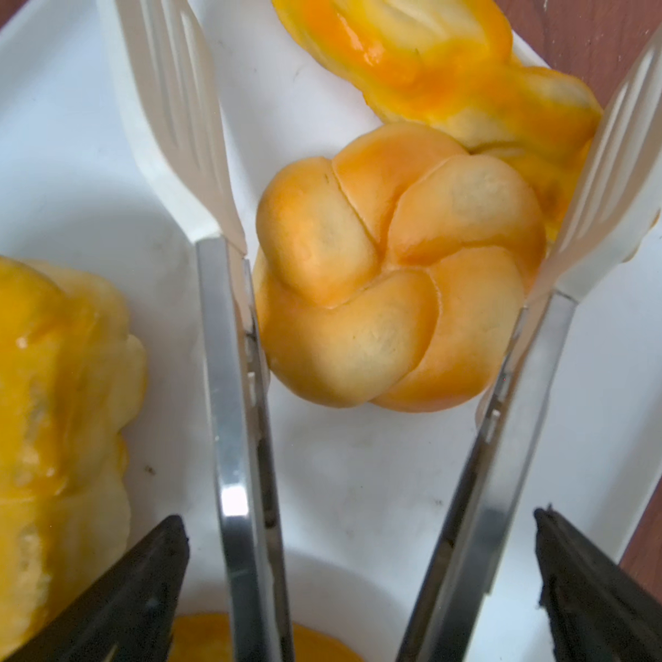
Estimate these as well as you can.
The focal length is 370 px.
Compared with the left side of the image, does the right side show less or more of the tray at (24, 144)?
A. more
B. less
Answer: B
Which way should the braided stick at (438, 75) slide to reach the farther side edge of the photo, right or left?
A. left
B. right
Answer: A
